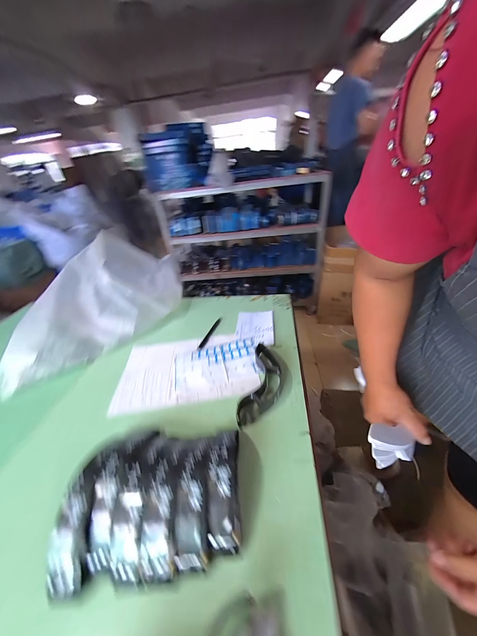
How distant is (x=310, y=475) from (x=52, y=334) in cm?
64.5

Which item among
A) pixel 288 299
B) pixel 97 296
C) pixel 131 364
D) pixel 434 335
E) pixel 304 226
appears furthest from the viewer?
pixel 304 226

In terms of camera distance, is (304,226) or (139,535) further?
(304,226)

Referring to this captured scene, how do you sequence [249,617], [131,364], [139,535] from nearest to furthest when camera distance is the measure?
[249,617] → [139,535] → [131,364]

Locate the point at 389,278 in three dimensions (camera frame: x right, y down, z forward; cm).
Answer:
(23.3, -6.1, 34.5)

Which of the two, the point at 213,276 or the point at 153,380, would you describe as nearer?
the point at 153,380

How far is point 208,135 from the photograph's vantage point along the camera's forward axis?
151.9 centimetres

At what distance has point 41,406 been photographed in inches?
21.35

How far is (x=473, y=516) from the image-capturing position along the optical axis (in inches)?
17.57

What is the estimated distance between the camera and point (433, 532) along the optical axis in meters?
0.599

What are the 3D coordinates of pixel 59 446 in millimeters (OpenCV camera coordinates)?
(-418, 300, 522)

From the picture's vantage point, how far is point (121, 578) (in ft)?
0.833

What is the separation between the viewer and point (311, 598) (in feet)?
0.780

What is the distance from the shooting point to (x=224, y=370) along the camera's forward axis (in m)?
0.510

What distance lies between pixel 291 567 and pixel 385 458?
202mm

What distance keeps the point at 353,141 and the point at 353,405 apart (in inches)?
80.48

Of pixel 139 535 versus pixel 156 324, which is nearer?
pixel 139 535

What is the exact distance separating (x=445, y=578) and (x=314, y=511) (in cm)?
20.0

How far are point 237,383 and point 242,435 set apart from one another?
0.110 metres

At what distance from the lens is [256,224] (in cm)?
151.4

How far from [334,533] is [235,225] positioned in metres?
1.510

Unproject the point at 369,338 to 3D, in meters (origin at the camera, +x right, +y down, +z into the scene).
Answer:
(0.228, 0.036, 0.389)

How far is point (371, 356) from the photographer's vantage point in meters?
0.392
